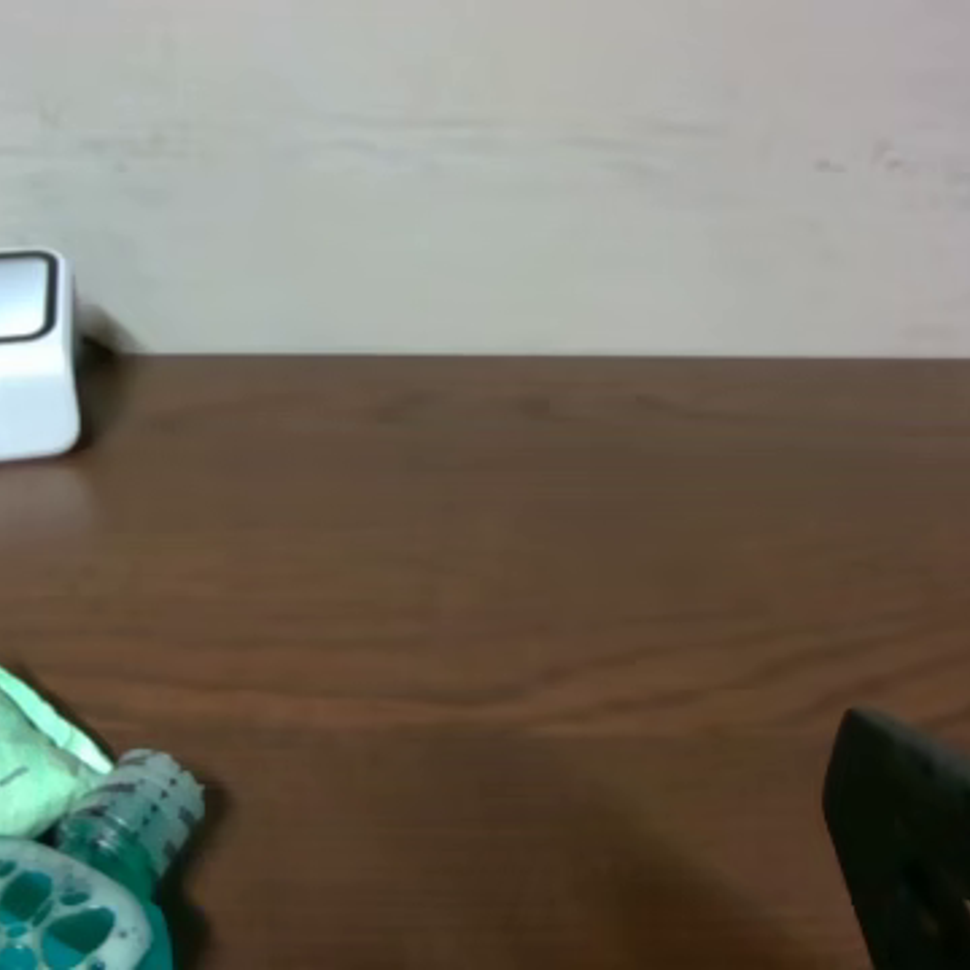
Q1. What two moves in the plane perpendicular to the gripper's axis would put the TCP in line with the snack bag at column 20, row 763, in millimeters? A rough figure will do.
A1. left: 110mm; down: 123mm

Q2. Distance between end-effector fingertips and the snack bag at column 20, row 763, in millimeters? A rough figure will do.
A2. 215mm

